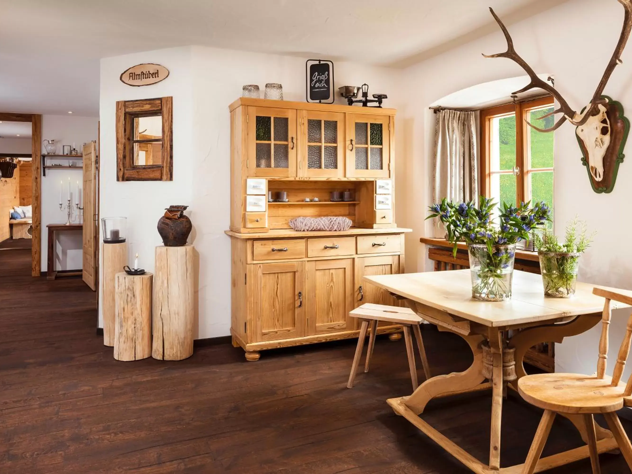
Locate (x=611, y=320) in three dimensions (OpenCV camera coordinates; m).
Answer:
(1.76, 0.50, 2.78)

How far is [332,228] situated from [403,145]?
1361 mm

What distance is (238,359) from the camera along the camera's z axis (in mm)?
3681

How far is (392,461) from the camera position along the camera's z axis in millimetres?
2244

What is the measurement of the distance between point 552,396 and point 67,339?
397 cm

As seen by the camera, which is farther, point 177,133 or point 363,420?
point 177,133

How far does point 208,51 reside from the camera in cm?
396

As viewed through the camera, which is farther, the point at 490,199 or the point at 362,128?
the point at 362,128

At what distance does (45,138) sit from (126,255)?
4608mm

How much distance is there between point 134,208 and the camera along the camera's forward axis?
13.5 ft

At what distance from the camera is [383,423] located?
8.64 ft

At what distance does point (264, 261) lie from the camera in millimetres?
3663

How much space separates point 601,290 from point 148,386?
2.74 m

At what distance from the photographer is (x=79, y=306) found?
5446mm

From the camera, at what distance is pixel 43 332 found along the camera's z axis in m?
4.37

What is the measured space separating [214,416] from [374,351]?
1.60m

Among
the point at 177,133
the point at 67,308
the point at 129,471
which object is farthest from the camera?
the point at 67,308

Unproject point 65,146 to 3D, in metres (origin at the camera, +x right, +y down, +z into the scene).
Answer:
(-4.04, -1.46, 7.43)

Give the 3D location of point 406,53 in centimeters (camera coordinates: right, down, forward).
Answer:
(81, -165, 417)

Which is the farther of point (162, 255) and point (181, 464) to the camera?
point (162, 255)

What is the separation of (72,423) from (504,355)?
2392 millimetres

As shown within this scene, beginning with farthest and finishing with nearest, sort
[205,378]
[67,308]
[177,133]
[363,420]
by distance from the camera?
[67,308] → [177,133] → [205,378] → [363,420]

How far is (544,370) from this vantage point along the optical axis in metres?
3.42
